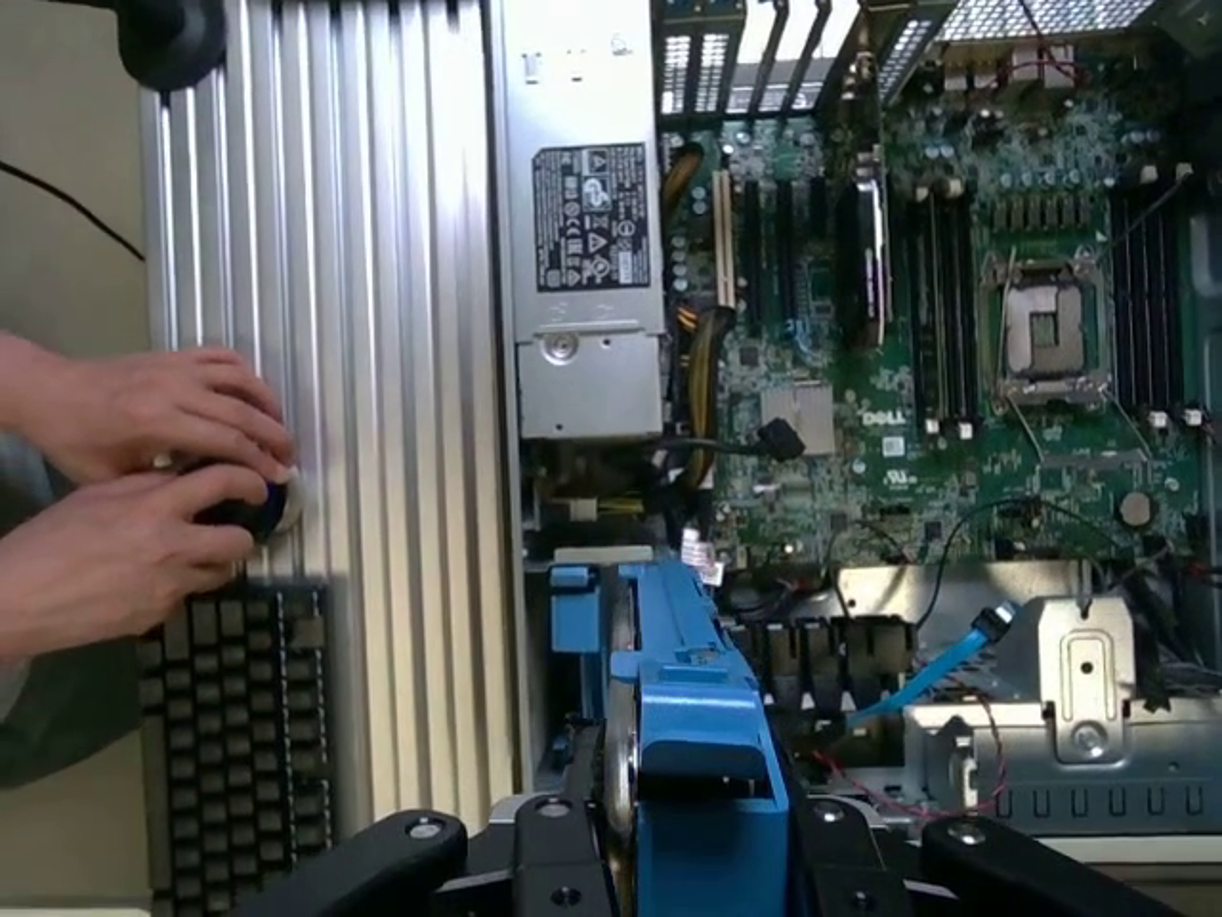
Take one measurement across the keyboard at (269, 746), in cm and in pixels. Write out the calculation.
True size ≈ 10.6 cm
Endpoints: (163, 750), (327, 744)
Size in pixels = √((327 − 163)² + (750 − 744)²) = 164 px
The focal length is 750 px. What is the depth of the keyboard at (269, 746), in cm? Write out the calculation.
Distance = focal length × true size / size in pixels = 750 × 10.6 / 164 = 48.5 cm
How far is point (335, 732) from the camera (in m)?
0.509
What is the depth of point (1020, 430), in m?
0.468
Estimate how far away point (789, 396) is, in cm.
46.8
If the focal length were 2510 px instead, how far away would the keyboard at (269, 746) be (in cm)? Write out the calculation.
Distance = focal length × true size / size in pixels = 2510 × 10.6 / 164 = 162.2 cm
